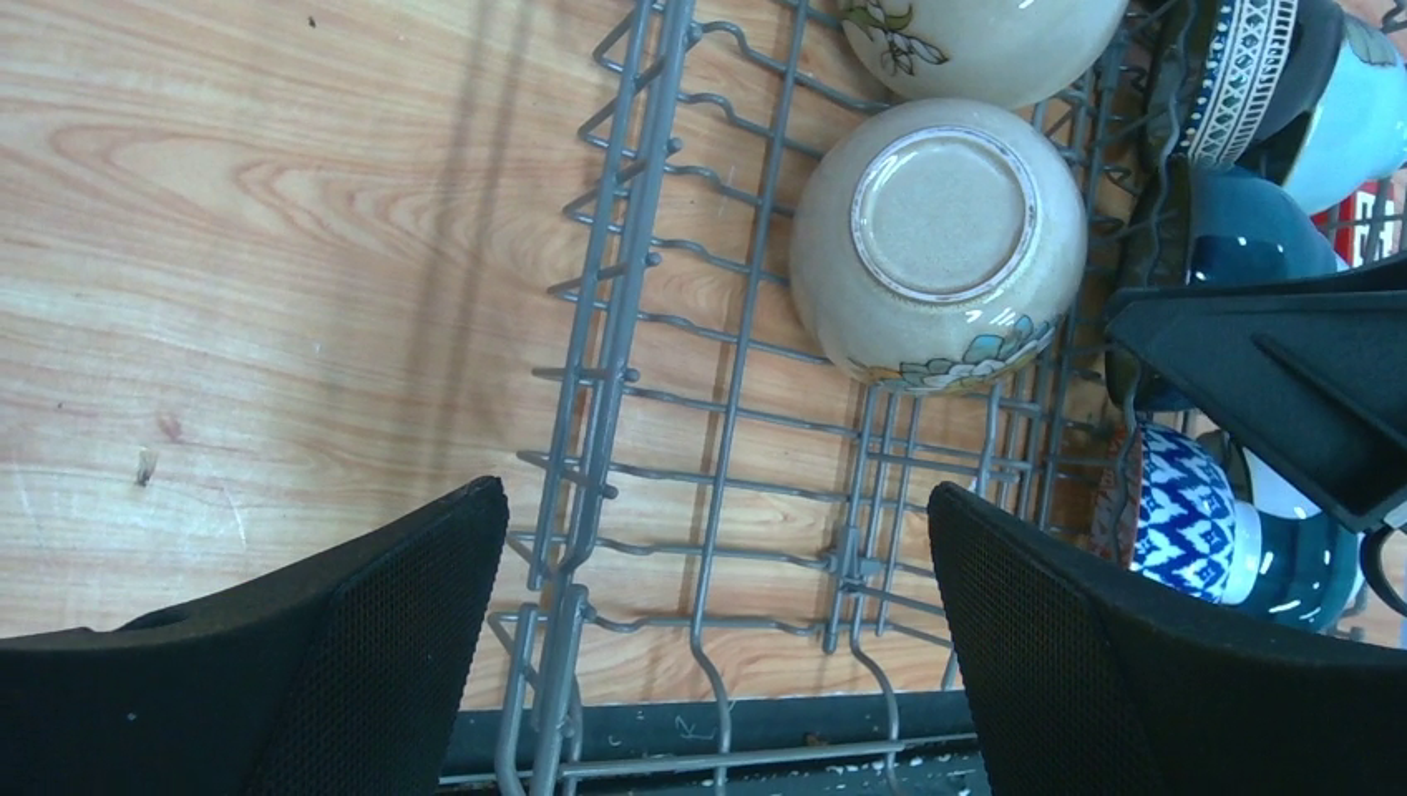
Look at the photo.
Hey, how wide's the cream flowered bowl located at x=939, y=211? roughly 4.0 inches
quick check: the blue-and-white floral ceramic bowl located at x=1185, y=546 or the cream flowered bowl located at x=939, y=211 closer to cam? The cream flowered bowl, it seems.
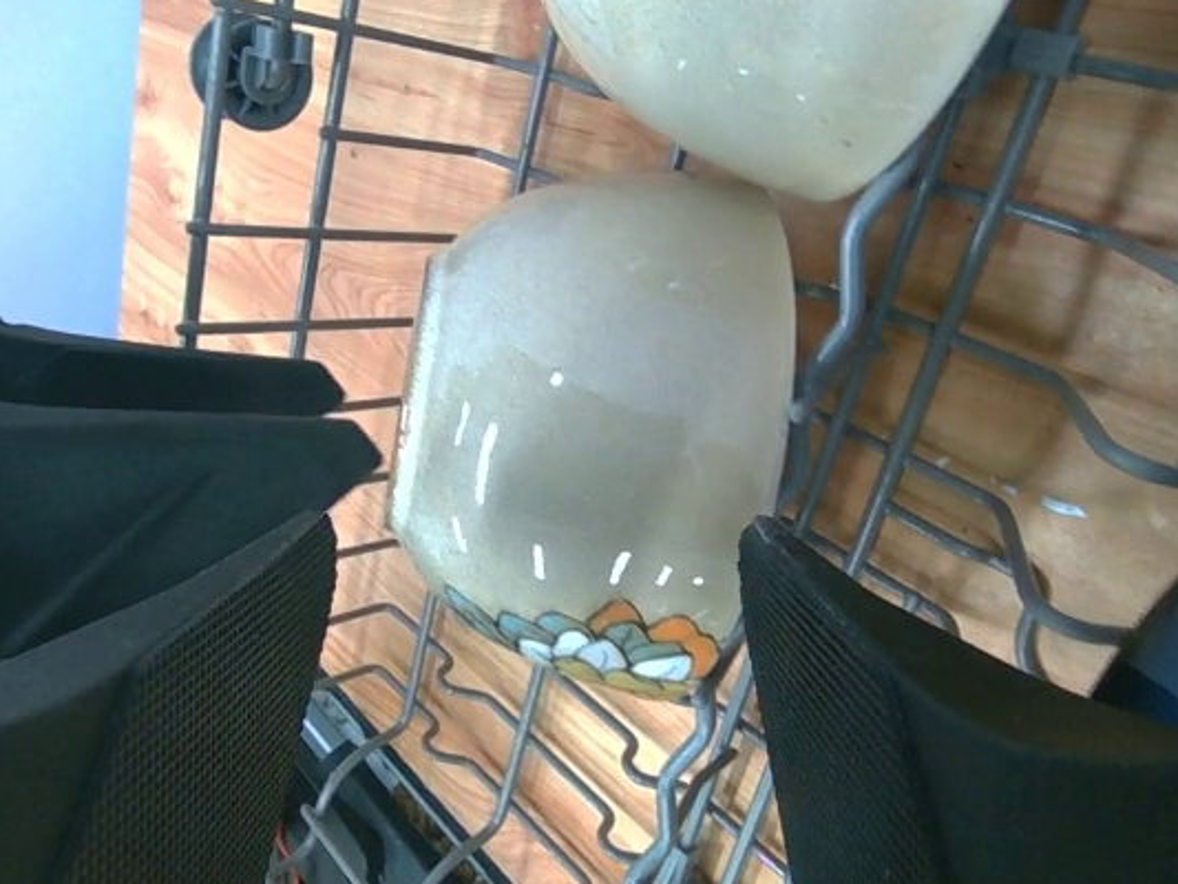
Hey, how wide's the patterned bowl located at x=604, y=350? roughly 2.7 inches
